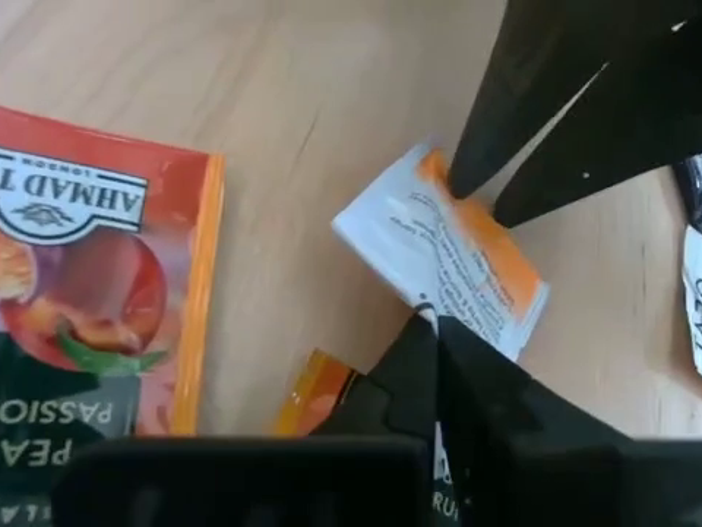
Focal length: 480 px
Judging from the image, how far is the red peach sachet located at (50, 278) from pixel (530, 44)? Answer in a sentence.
My estimate is 0.116 meters.

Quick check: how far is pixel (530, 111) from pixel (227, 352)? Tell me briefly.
Close to 0.094 meters.

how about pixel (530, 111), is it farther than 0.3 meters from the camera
Nope

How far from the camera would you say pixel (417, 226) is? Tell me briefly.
0.124 meters from the camera.

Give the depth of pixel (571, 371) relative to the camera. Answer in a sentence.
It's about 0.152 meters away.

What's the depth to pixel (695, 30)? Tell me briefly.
0.114 meters or so.

